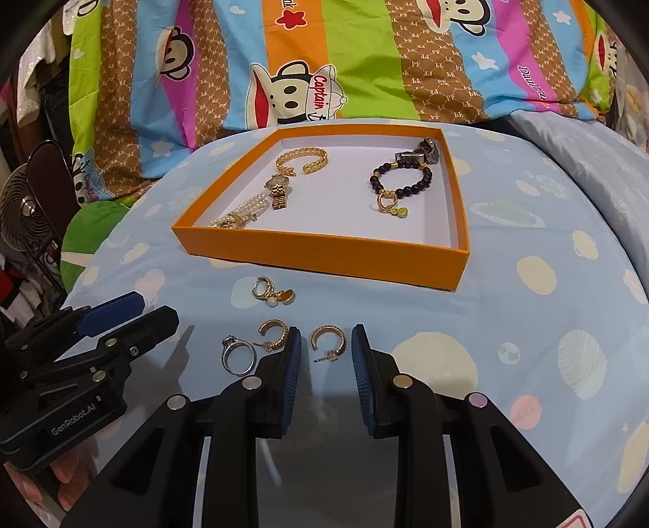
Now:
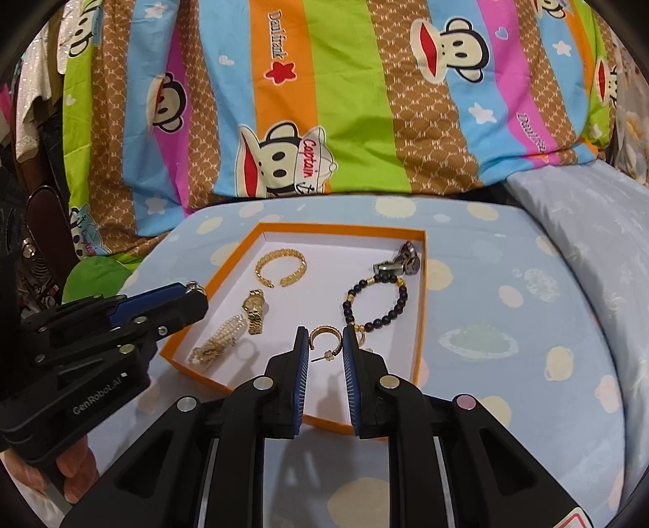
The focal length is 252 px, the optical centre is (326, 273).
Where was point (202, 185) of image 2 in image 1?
[210, 123]
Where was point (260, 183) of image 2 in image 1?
[271, 115]
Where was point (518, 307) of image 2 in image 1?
[536, 196]
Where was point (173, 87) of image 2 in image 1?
[181, 40]
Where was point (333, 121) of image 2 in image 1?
[343, 60]
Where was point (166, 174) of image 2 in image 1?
[173, 118]
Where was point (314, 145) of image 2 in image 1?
[325, 80]
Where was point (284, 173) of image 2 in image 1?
[296, 104]
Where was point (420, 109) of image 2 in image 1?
[426, 52]
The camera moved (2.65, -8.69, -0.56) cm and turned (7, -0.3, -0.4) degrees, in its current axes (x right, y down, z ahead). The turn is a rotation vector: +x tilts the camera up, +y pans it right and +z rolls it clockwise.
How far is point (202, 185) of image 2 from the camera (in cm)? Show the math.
In image 1: (210, 123)
Lens distortion: too large to triangulate
Depth ≈ 51.3 cm
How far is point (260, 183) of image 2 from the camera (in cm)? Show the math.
In image 1: (271, 115)
Lens distortion: too large to triangulate
Depth ≈ 48.5 cm
